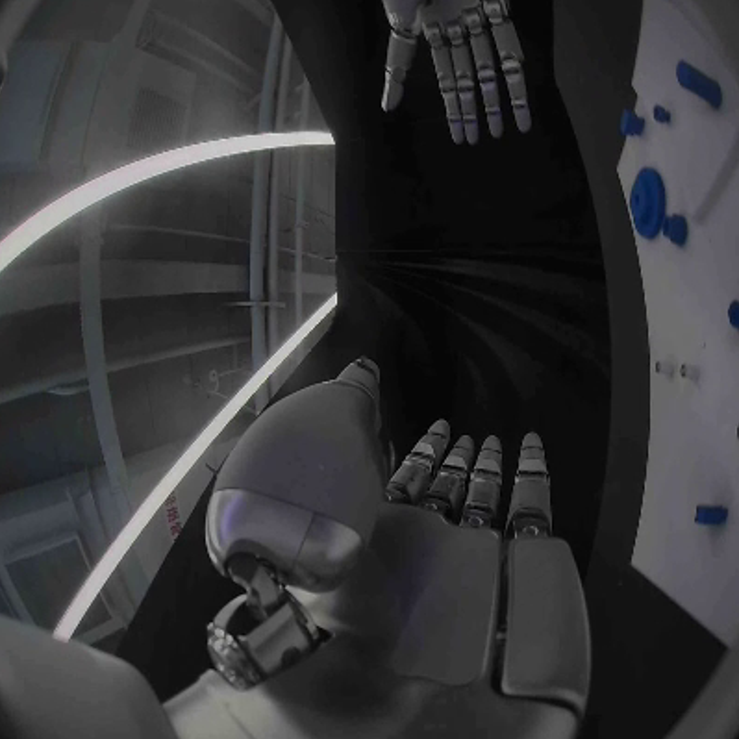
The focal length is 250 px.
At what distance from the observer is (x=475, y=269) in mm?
1057

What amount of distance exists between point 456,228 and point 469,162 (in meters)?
0.28

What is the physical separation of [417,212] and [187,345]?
2077mm

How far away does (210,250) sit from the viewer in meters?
1.99

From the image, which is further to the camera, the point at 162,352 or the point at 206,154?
the point at 162,352

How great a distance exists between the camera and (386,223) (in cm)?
132.2

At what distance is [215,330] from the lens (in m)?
2.21

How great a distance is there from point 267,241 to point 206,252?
26.51 inches

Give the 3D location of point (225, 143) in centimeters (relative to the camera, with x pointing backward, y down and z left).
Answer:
(-107.4, -101.6, 82.4)

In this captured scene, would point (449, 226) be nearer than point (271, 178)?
Yes

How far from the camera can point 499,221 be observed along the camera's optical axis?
1002 mm

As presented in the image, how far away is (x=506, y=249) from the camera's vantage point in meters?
1.01

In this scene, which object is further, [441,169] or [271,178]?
[271,178]

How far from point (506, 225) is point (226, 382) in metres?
2.59

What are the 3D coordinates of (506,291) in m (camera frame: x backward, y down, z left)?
(-0.958, -0.258, -0.577)

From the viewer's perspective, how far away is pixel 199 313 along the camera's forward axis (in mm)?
2007

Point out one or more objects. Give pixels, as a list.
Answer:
- board (719,336)

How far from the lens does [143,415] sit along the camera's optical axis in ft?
5.46
